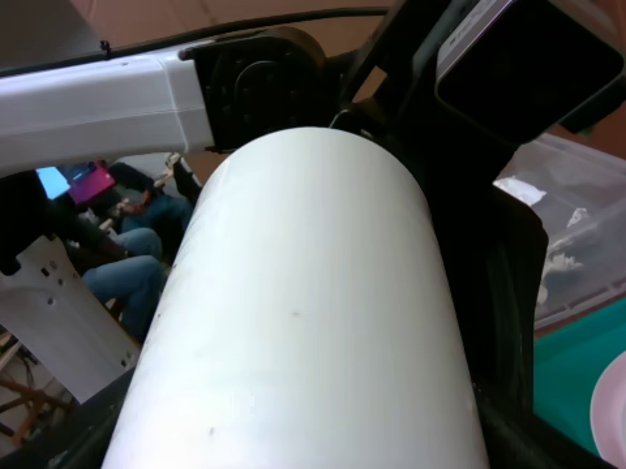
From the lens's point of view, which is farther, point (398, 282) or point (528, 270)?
point (528, 270)

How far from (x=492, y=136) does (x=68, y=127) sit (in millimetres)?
222

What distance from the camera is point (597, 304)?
44.7 centimetres

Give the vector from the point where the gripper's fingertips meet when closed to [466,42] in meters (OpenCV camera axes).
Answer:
(0.050, -0.094, 0.037)

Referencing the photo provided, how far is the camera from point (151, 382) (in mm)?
68

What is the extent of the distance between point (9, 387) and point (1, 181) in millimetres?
2227

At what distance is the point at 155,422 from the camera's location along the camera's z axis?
0.200 ft

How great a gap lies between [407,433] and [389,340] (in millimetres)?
13

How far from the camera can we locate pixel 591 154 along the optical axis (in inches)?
19.09

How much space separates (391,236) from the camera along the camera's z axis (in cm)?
8.3

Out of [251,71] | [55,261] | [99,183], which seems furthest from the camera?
[99,183]

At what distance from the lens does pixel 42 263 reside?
0.315 meters

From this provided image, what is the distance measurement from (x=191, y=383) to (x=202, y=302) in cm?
1.4

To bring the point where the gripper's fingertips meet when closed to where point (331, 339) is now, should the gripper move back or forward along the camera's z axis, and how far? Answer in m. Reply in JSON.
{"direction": "back", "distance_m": 0.032}

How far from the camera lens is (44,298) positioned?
314 millimetres

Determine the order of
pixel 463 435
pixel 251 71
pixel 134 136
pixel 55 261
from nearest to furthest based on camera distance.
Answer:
1. pixel 463 435
2. pixel 251 71
3. pixel 134 136
4. pixel 55 261

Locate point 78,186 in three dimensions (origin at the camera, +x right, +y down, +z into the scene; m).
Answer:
(-1.785, -0.363, 3.155)

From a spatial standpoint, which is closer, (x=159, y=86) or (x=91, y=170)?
(x=159, y=86)

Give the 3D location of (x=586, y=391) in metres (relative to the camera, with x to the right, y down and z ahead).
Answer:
(0.243, 0.140, 0.381)

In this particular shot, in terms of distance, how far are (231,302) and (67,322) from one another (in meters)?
0.320

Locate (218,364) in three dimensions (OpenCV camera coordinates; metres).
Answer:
(-0.014, 0.019, 0.061)

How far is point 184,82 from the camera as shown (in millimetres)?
214

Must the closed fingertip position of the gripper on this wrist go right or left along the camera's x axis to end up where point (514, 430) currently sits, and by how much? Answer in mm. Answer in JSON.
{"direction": "right", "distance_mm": 34}

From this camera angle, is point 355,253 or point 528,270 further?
point 528,270

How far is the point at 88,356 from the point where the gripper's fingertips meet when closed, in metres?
0.312

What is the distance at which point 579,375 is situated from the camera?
396 mm

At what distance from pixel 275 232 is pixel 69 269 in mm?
325
